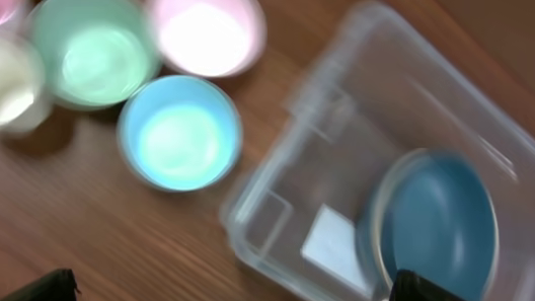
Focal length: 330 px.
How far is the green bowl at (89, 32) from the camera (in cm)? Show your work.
Physical size ≈ 11.9 cm
Opposite edges: (44, 63), (147, 26)
Apparent size = √((147 - 44)² + (63 - 26)²) = 109 px
Depth = focal length · physical size / apparent size = 330 · 11.9 / 109 = 36.0 cm
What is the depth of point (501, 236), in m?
0.456
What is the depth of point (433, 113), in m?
0.387
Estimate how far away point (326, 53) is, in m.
0.446
